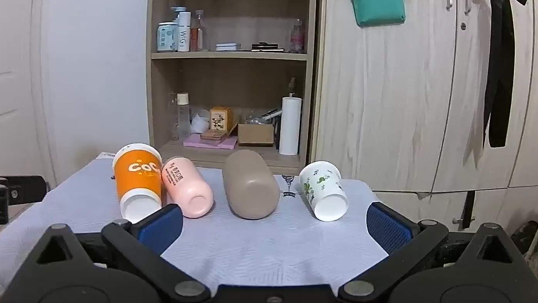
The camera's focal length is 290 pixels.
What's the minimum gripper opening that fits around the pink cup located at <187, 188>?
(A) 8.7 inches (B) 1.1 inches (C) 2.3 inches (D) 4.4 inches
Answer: (C) 2.3 inches
